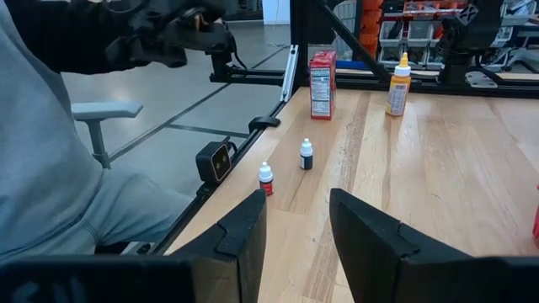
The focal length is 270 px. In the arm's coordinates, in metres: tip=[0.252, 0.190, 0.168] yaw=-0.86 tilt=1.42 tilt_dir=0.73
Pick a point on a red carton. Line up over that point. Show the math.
Red carton: pixel (322, 62)
Spot straight below the gripper: below the image
Gap right in the image ≈ 0.083 m
Gap up in the image ≈ 0.430 m
Image right, in the arm's axes = (cos(yaw), sin(yaw)) = (cos(-0.86), sin(-0.86)) = (0.652, -0.758)
Image up, in the arm's axes = (-sin(yaw), cos(yaw)) = (0.758, 0.652)
Move = gap right × image right + gap up × image up = 0.083 × (0.652, -0.758) + 0.430 × (0.758, 0.652) = (0.380, 0.217) m
New position = tip + move = (0.252, 0.190) + (0.380, 0.217) = (0.632, 0.407) m
Distance to move = √(0.380² + 0.217²) = 0.438 m
Lined up already (within 0.02 m)? 0.438 ≥ 0.02, so no
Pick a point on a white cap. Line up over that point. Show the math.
White cap: pixel (264, 175)
Spot straight below the gripper: below the image
Gap right in the image ≈ -0.033 m
Gap up in the image ≈ 0.212 m
Image right, in the arm's axes = (cos(yaw), sin(yaw)) = (cos(-0.86), sin(-0.86)) = (0.652, -0.758)
Image up, in the arm's axes = (-sin(yaw), cos(yaw)) = (0.758, 0.652)
Move = gap right × image right + gap up × image up = -0.033 × (0.652, -0.758) + 0.212 × (0.758, 0.652) = (0.139, 0.163) m
New position = tip + move = (0.252, 0.190) + (0.139, 0.163) = (0.391, 0.353) m
Distance to move = √(0.139² + 0.163²) = 0.214 m
Lined up already (within 0.02 m)? 0.214 ≥ 0.02, so no
